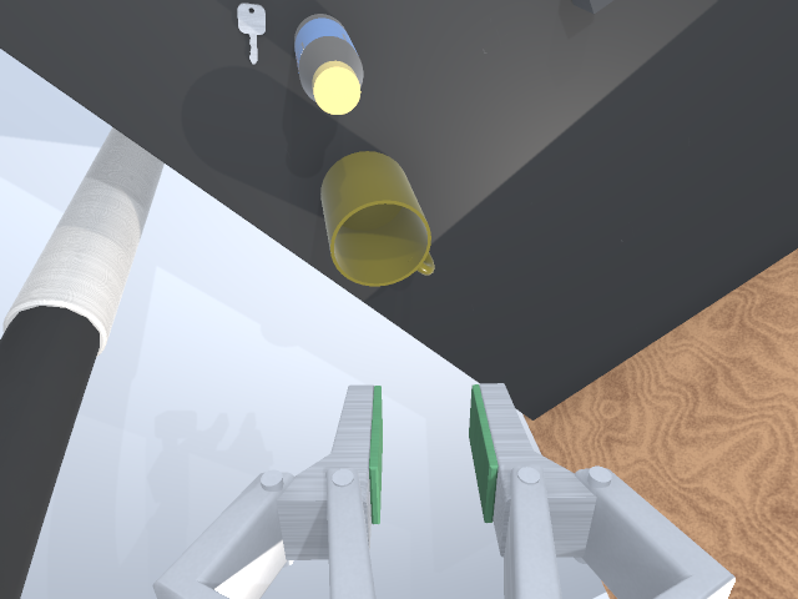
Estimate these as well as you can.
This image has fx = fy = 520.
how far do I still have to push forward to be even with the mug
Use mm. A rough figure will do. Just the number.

387

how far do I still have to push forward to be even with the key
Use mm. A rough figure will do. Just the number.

329

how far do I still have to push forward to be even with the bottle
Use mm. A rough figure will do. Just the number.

241

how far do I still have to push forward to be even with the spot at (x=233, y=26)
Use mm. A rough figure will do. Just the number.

330

